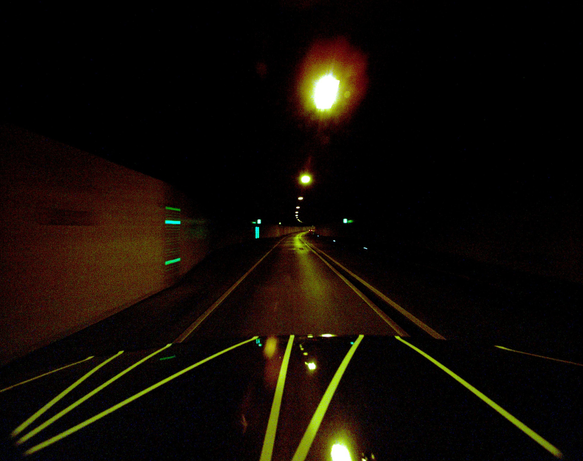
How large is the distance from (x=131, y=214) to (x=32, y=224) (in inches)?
59.1

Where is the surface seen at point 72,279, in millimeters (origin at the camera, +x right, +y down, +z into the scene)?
(-3070, 652, 2859)

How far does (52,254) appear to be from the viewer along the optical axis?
8.62 ft

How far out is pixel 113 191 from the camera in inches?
139

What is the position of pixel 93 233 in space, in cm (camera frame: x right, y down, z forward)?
(-308, 1, 316)

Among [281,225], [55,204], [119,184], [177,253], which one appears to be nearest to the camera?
[55,204]

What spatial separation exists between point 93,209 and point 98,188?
351 millimetres

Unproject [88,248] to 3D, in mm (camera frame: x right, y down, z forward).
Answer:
(-3080, 236, 3081)

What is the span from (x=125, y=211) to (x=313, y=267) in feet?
22.1

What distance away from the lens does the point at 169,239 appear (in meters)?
5.07

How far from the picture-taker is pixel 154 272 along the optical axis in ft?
15.0

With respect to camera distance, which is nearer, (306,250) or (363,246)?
(306,250)

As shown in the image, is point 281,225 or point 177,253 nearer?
point 177,253

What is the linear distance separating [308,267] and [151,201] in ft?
20.2

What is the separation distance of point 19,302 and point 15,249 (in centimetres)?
60

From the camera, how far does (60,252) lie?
2710 mm

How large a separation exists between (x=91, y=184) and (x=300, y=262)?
27.2 feet

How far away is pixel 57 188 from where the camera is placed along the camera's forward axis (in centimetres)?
268

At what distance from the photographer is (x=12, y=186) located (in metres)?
2.26

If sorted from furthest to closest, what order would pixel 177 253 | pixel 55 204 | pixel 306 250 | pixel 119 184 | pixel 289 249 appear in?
pixel 289 249 → pixel 306 250 → pixel 177 253 → pixel 119 184 → pixel 55 204

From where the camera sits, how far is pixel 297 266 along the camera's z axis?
9150 millimetres

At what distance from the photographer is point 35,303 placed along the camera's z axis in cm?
244

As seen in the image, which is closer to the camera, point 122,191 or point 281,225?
point 122,191
